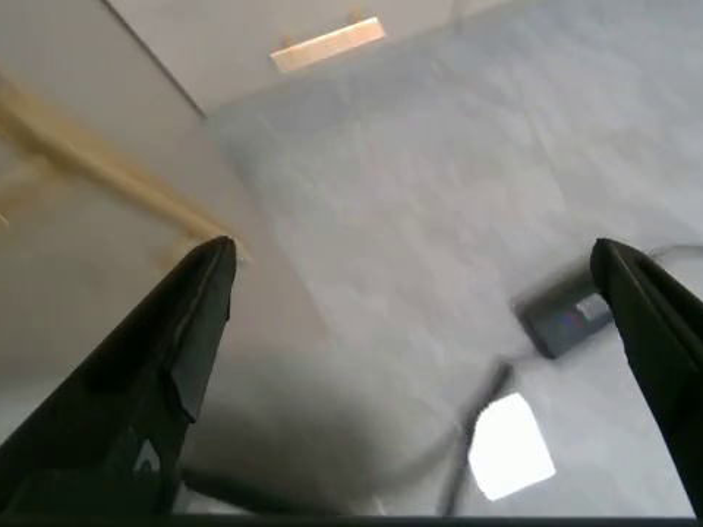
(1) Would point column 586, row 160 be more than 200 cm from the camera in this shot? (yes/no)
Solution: no
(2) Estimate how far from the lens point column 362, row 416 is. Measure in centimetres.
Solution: Looks like 78.1 cm.
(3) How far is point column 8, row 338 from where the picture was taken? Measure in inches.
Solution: That's 33.9 in.
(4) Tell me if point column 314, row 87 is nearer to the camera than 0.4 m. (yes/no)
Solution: no
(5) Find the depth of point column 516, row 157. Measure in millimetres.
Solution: 819 mm.
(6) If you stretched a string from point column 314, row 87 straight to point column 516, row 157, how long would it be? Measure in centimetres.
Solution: My estimate is 38.4 cm.
